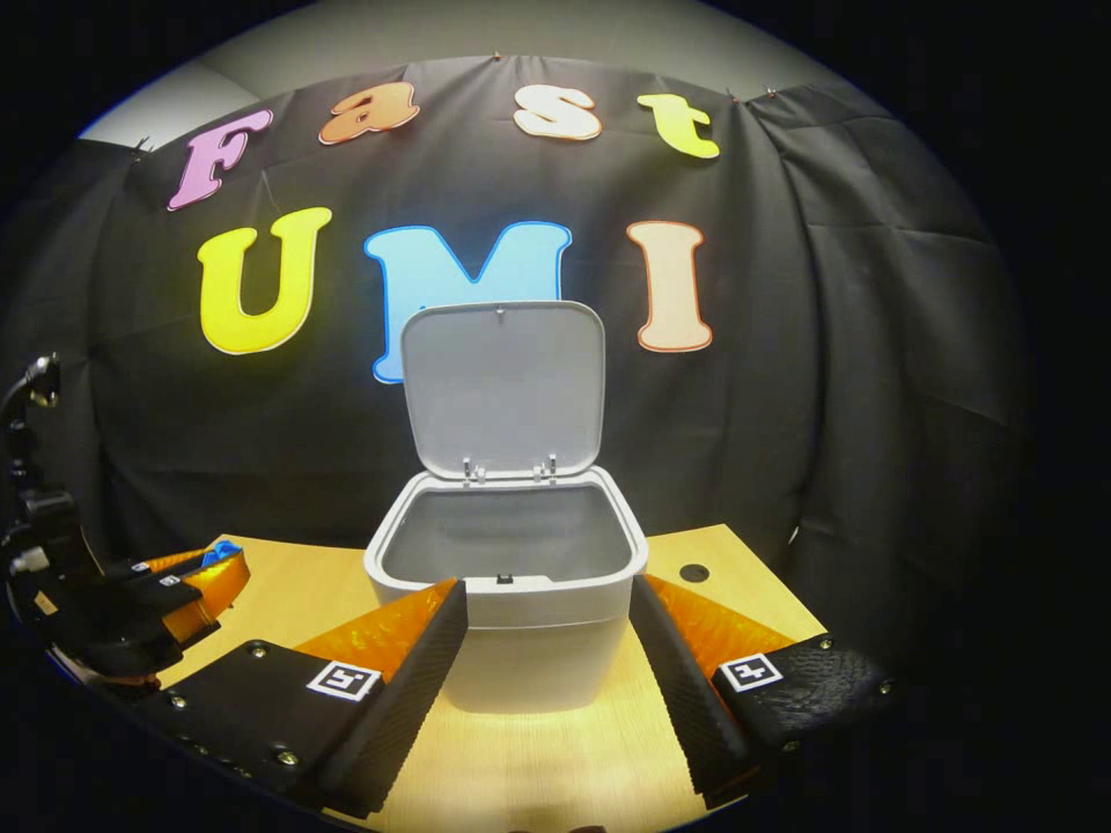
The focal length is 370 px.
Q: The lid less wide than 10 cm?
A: Nope
